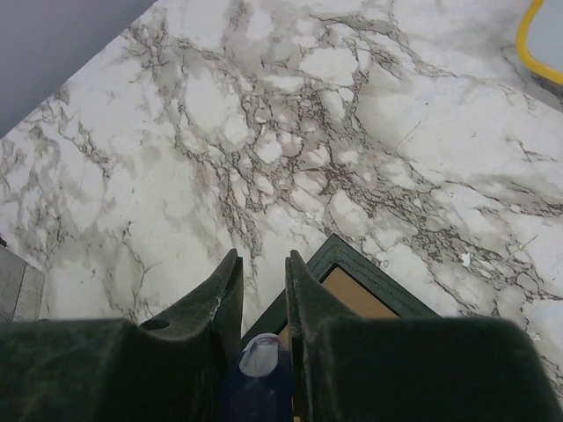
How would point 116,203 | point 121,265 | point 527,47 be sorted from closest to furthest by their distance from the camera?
point 527,47
point 121,265
point 116,203

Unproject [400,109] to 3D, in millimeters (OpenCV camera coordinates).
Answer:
(93, -83, 275)

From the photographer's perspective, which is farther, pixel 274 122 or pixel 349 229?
pixel 274 122

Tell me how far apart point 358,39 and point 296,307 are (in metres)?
0.299

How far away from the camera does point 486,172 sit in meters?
0.237

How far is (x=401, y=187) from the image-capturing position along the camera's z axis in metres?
0.252

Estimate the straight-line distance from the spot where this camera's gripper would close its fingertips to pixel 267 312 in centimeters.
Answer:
10.2

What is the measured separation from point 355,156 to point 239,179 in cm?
9.9

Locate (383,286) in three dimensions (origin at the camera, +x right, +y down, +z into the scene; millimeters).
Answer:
(64, 47, 221)

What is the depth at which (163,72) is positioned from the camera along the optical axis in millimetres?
380

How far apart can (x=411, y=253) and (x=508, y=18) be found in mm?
212

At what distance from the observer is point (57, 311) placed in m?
0.307

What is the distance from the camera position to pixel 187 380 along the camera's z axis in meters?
0.050

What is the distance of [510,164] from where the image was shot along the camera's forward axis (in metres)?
0.234

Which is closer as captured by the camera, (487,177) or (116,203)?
(487,177)

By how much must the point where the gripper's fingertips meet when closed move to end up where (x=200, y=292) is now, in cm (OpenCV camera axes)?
(-1.8, 0.3, -5.2)

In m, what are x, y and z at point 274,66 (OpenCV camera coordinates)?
(-0.009, -0.142, 0.332)

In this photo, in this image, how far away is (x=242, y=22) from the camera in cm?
37.0

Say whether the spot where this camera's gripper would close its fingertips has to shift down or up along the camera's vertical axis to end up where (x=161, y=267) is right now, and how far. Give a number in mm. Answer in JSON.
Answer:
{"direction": "down", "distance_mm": 26}

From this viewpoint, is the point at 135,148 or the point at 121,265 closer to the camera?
the point at 121,265

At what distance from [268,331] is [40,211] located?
292mm

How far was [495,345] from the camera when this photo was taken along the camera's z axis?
1.32 inches

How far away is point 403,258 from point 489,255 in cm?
5.3

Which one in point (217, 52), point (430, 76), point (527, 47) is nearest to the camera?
point (527, 47)

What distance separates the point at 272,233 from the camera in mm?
270

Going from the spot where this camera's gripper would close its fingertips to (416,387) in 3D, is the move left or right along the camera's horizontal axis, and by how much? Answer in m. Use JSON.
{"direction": "right", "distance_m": 0.018}

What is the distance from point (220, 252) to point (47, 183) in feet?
0.777
